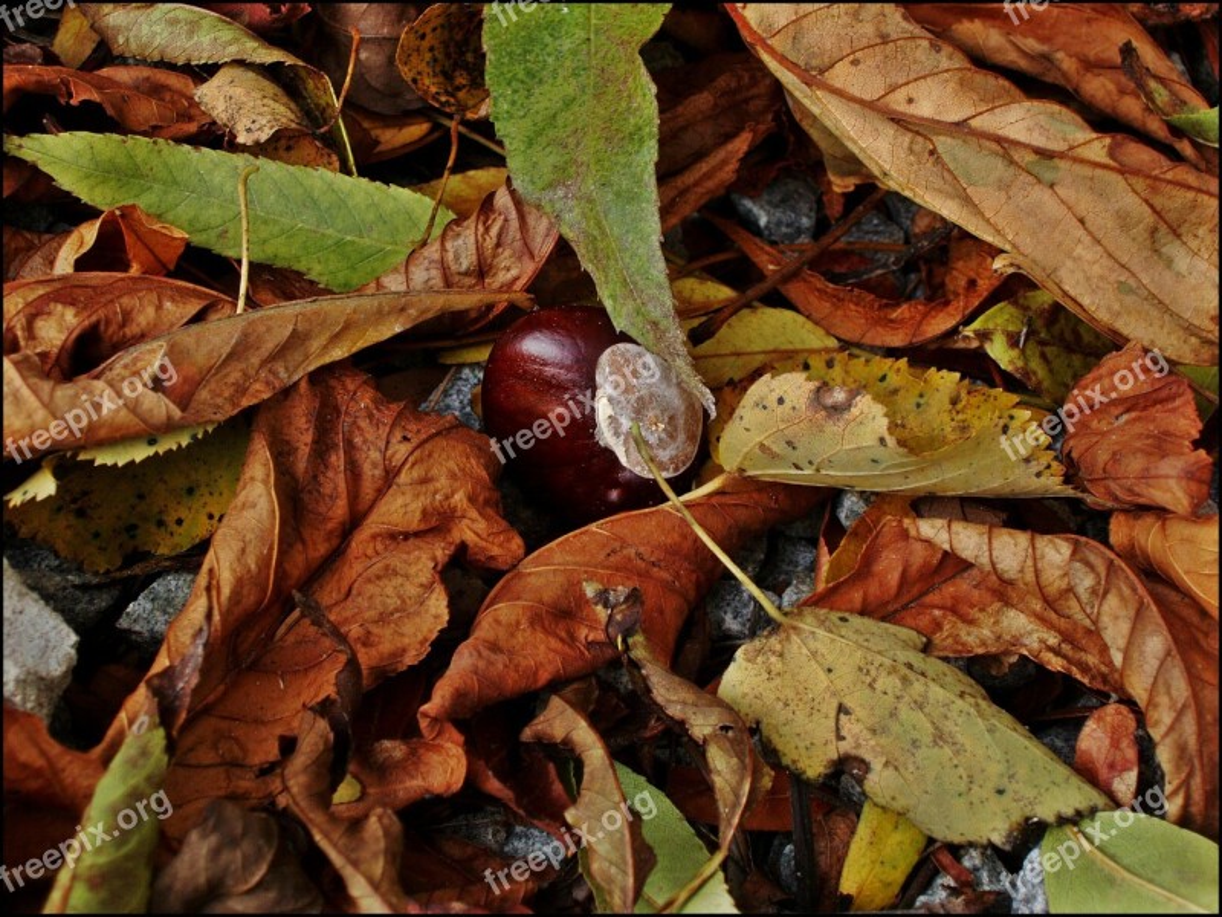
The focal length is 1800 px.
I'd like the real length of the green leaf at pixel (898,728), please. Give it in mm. around 48 mm
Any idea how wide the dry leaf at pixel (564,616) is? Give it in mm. around 21 mm
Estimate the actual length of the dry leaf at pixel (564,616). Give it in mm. around 60 mm
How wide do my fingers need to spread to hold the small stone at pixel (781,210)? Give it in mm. around 10 mm
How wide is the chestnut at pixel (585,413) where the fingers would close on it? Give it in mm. around 32 mm
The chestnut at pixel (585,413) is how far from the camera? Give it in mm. around 248 mm
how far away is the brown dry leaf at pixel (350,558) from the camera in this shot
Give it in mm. around 241 mm
